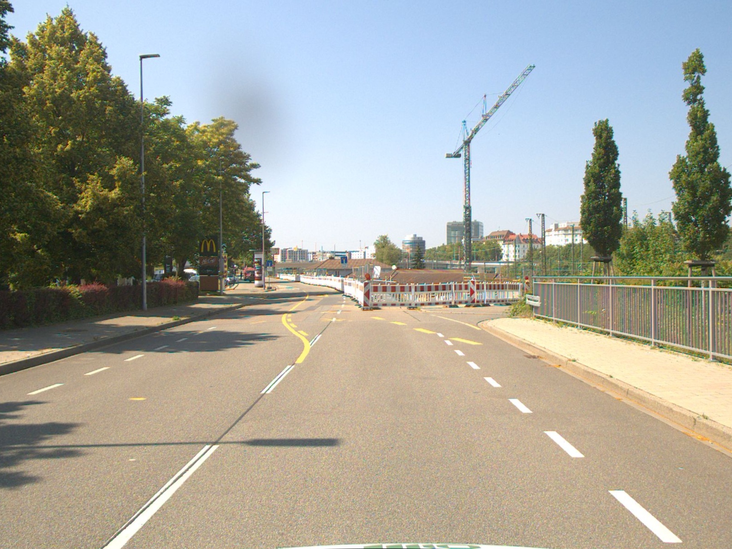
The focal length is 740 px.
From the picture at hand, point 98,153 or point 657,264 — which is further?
point 657,264

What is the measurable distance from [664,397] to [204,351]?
9.72 metres

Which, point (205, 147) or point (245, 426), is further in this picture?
point (205, 147)

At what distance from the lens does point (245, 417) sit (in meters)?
8.06

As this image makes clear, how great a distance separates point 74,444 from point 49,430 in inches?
32.3

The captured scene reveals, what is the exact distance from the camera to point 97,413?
27.8ft

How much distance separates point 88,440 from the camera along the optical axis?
7181mm

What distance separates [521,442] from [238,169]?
57.5 m

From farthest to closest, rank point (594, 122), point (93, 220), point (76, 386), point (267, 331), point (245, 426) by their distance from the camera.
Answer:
point (93, 220)
point (594, 122)
point (267, 331)
point (76, 386)
point (245, 426)

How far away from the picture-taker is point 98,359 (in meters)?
14.6

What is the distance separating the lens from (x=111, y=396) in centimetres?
981

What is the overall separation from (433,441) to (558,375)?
199 inches

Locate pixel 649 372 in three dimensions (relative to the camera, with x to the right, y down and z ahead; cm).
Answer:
(406, 134, 1050)

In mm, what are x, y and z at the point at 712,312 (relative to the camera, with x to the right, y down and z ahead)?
(5658, 592, 11936)

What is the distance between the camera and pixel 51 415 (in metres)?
8.62

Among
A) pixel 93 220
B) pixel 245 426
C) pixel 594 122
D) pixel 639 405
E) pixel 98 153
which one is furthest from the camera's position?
pixel 98 153

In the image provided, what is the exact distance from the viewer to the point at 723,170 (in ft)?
52.9

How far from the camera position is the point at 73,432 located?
7.55 metres

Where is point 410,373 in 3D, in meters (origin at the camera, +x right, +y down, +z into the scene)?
(0.70, 1.49, 11.64)

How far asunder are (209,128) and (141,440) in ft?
186

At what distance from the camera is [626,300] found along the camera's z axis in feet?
51.9

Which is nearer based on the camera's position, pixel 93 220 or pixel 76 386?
pixel 76 386

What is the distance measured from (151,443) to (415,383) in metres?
4.54
